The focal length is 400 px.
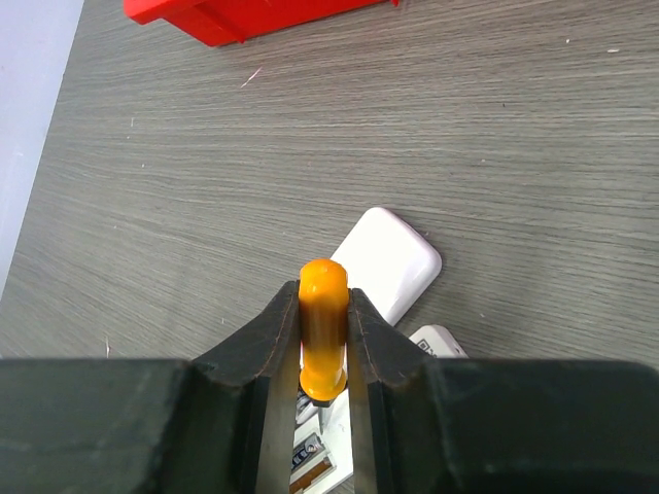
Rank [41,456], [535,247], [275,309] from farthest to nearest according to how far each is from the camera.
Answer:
[535,247] → [275,309] → [41,456]

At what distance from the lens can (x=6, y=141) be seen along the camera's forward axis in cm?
58.5

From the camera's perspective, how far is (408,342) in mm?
92

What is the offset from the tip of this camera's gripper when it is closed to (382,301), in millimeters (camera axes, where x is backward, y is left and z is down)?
(-67, -30, 11)

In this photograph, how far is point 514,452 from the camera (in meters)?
0.030

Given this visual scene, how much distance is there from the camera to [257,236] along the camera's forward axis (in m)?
0.301

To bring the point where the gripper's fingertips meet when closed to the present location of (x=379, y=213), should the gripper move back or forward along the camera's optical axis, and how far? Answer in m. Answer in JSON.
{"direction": "forward", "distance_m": 0.076}

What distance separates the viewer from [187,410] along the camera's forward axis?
1.35 inches

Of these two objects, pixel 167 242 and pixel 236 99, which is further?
pixel 167 242

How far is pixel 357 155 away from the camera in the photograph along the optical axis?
261 mm

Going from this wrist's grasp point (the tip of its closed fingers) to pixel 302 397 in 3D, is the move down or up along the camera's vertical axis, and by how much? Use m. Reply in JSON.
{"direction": "down", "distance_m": 0.071}

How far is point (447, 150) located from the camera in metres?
0.227

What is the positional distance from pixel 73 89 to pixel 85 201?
0.632 ft

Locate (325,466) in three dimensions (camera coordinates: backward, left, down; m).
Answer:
(-0.218, 0.003, 0.120)

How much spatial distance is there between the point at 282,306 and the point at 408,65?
19.6 cm

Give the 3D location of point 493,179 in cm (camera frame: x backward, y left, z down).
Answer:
(-21.0, -8.5, -3.5)

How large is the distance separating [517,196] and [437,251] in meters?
0.048

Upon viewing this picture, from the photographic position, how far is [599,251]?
0.178m

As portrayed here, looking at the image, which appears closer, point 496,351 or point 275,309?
point 275,309

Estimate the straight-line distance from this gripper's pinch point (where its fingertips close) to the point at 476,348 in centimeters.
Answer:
9.7

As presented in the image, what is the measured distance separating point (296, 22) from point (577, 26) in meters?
0.193

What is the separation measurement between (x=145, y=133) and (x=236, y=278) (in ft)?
0.718

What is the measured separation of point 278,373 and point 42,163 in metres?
0.654

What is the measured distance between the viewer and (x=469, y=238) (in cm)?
21.2

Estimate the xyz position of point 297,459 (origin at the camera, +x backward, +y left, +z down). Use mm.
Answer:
(-226, 19, 120)

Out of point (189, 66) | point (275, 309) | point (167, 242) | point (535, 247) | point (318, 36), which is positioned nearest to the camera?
point (275, 309)

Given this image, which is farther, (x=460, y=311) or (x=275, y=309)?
(x=460, y=311)
